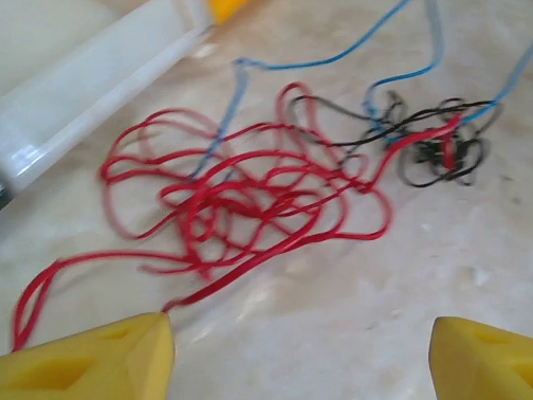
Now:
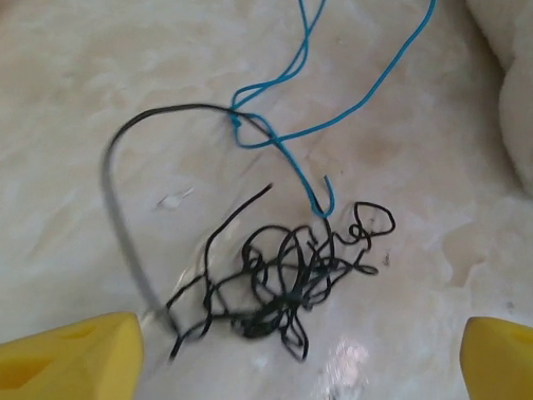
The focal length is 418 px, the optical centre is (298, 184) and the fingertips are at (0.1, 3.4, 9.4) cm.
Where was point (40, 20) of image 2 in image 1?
out of view
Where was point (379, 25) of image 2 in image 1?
[524, 47]
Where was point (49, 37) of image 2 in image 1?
[316, 3]
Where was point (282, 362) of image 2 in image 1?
[439, 232]
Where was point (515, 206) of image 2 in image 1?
out of view
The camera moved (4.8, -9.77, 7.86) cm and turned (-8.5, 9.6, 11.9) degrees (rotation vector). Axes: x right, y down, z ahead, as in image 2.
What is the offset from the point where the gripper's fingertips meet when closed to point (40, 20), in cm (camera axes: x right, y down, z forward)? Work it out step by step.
Match in image 1: out of view, so can't triangulate
Depth ~ 18.9 cm
Right of the camera ~ -11.8 cm
Down from the camera ~ -7.5 cm
Offset = (right, down, depth) - fingertips = (-11.8, -7.5, 18.9) - (0.1, 3.4, 9.4) = (-11.9, -10.9, 9.5) cm
Would the fingertips close on that exact spot? no
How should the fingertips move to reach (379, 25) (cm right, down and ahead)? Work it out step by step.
Match in image 1: (524, 47)
Lens distortion: small
Without the rotation = (524, 47) rotated by (8.5, -9.6, -11.9) degrees = (414, -51)
Disparity in y = -51 - 25 = -76 px
Pixels from centre = -51 - 184 = -235 px
Depth = (focal length * move down - pixels from centre * move ahead) / disparity = (418 * (-9.77) - (-235) * 7.86) / (-76) = (-4083.86 - (-1847.1)) / (-76) = -2236.76 / (-76) = 29.4 cm
Right of the camera = (x - centre x) * depth / focal length = (379 - 298) * 29.4 / 418 = 5.7 cm
Down from the camera = (y - centre y) * depth / focal length = (25 - 184) * 29.4 / 418 = -11.2 cm
Offset = (right, down, depth) - fingertips = (5.7, -11.2, 29.4) - (0.1, 3.4, 9.4) = (5.6, -14.6, 20.0) cm
Would the fingertips close on that exact spot? no
